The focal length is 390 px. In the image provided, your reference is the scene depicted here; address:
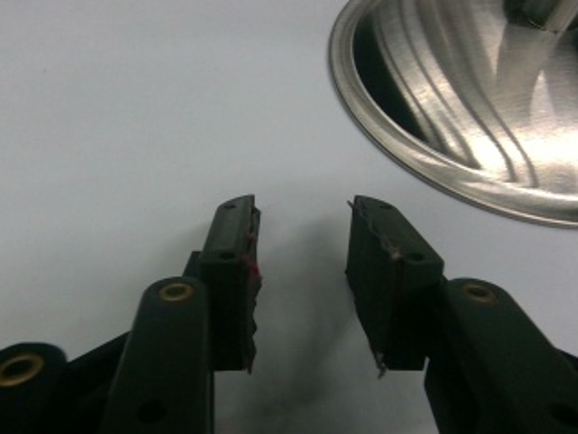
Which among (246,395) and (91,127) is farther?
(91,127)

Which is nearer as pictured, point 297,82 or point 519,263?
point 519,263

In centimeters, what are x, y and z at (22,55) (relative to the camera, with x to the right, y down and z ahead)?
(-11.4, -6.9, 16.1)

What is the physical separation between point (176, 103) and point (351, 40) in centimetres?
7.4

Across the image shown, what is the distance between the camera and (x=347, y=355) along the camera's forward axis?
0.335ft

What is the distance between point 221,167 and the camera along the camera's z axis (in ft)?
0.43

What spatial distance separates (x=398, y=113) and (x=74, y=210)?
0.11 m

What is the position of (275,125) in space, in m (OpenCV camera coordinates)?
(-0.005, -0.033, 0.141)

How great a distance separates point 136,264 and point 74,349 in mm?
27

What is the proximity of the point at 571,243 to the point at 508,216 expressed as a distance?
0.02 metres

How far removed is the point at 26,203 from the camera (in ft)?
0.41

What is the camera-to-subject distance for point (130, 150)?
0.443ft

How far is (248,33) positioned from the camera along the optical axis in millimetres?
168

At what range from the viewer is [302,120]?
0.14 metres

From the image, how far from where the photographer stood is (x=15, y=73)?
6.10 inches

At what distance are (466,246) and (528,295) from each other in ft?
0.07

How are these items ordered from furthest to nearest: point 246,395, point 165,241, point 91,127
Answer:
point 91,127 → point 165,241 → point 246,395

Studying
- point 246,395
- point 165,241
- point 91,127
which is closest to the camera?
point 246,395

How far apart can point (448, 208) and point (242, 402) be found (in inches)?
3.27

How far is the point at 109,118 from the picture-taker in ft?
0.47

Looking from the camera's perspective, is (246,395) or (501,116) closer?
(246,395)

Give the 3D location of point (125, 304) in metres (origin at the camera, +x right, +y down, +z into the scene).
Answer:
(-0.046, 0.025, 0.108)

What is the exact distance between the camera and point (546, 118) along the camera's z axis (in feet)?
0.45
